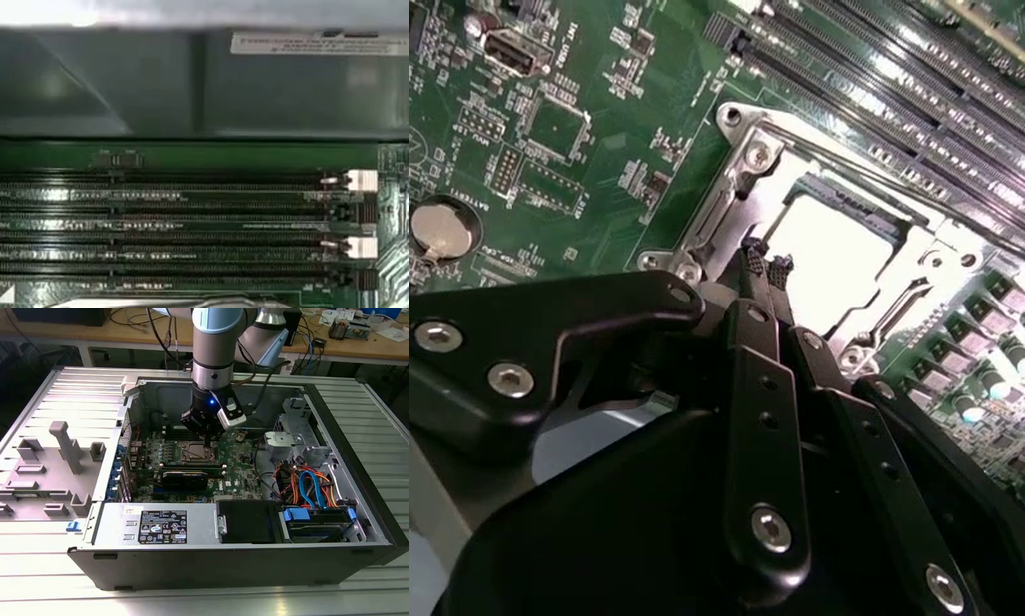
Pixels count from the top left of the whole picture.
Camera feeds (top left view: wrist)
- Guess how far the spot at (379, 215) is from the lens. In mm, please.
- roughly 182 millimetres
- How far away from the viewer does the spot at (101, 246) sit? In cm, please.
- roughly 18 centimetres
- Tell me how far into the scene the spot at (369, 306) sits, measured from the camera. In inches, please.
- roughly 7 inches
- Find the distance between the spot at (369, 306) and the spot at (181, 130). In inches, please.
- roughly 3 inches
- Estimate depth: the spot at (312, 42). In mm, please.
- roughly 76 millimetres
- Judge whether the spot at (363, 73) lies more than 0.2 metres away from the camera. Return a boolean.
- false
